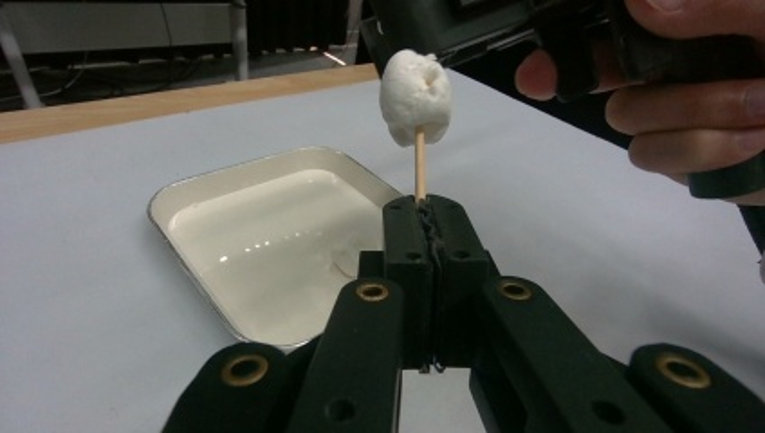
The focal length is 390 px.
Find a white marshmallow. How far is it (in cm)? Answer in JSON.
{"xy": [414, 98], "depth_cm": 9.1}
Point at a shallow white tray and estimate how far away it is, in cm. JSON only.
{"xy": [181, 193], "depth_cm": 25.8}
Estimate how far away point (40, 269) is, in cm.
21.0
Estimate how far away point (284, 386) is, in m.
0.056
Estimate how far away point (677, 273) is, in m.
0.302
